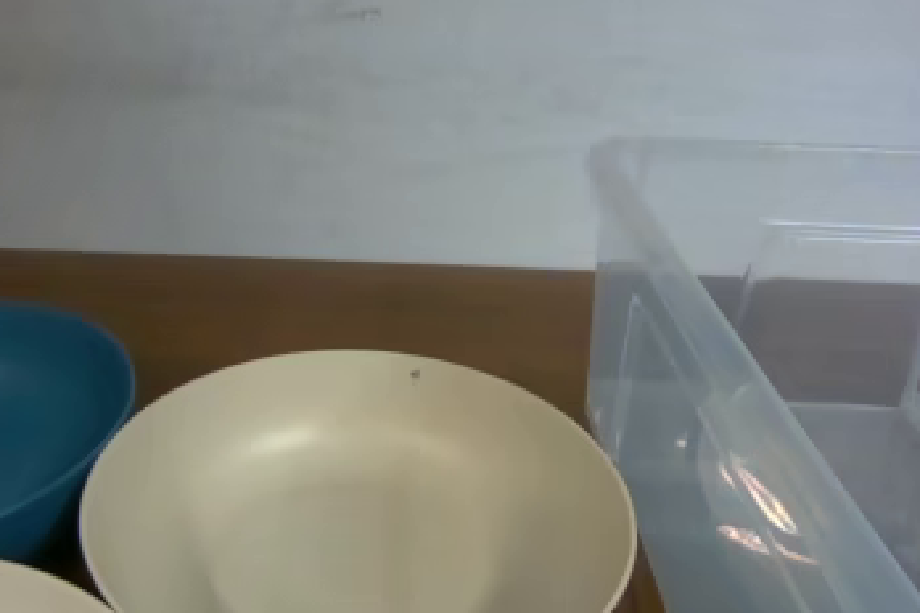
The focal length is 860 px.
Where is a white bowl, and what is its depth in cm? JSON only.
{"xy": [355, 519], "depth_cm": 37.3}
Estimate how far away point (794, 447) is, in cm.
16.9
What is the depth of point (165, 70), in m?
0.57
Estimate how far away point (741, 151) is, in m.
0.35
